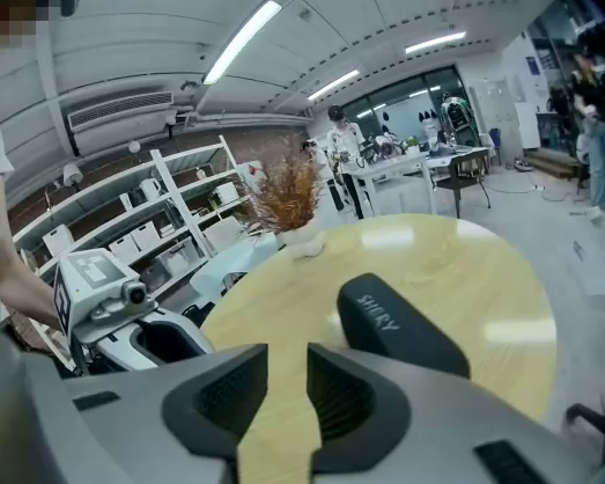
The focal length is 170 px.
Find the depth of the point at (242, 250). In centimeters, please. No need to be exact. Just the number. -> 105
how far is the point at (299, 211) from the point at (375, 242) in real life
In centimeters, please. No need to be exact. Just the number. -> 18
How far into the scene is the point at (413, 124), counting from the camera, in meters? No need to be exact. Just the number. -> 3.73
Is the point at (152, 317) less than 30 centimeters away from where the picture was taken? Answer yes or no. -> yes
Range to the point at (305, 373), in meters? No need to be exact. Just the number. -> 0.16
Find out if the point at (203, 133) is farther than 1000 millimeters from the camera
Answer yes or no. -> yes
